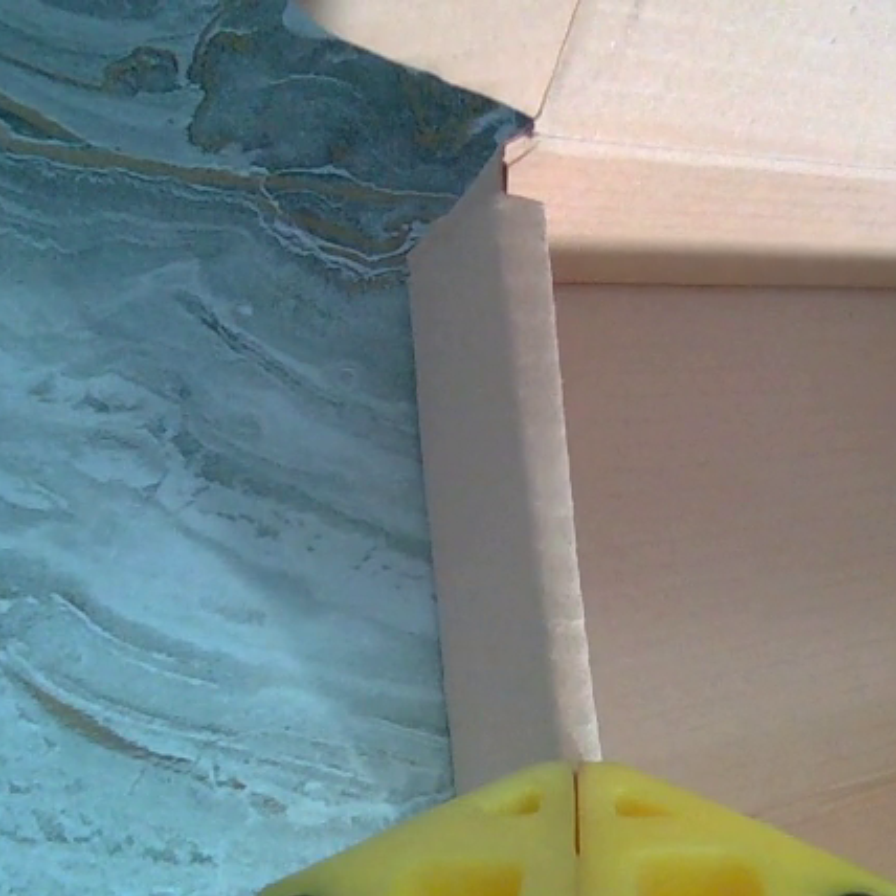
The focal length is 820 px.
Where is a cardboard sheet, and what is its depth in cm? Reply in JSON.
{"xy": [823, 493], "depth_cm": 15.6}
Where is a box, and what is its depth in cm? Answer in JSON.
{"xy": [817, 333], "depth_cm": 15.6}
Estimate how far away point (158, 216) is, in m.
0.12
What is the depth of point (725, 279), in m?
0.14
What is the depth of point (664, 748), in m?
0.14
